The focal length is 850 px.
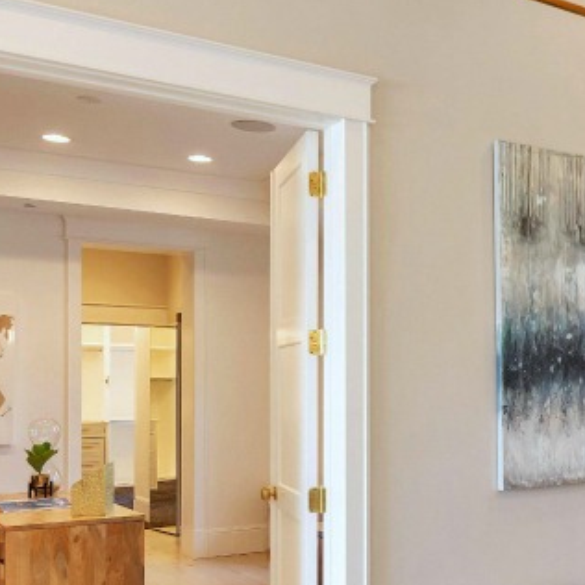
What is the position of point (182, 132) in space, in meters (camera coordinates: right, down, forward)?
(-0.69, -0.99, 5.47)

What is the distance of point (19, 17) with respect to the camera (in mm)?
2698

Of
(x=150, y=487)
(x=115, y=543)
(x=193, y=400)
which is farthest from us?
(x=150, y=487)

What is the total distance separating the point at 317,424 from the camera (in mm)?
3246

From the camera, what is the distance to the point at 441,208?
11.5 feet

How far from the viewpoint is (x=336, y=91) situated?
3.25m

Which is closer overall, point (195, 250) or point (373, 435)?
point (373, 435)

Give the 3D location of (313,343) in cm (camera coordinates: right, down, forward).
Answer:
(8, 20, 325)

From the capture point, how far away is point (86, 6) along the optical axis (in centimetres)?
285

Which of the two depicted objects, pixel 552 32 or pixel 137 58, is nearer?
pixel 137 58

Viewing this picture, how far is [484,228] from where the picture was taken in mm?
3583

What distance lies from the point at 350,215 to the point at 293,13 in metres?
0.76

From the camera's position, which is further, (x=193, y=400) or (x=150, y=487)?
(x=150, y=487)

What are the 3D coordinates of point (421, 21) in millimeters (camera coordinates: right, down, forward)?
(516, -1076, 3537)

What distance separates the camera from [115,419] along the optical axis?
10.5 meters

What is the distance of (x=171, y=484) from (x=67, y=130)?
4727 mm

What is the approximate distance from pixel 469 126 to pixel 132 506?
7.42m

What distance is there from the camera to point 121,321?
8.25 meters

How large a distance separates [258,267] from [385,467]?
14.6 ft

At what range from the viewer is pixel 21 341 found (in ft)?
21.3

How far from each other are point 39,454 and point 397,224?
2641 millimetres

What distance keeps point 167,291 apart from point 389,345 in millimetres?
5348

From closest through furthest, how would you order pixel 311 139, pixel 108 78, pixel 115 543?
1. pixel 108 78
2. pixel 311 139
3. pixel 115 543
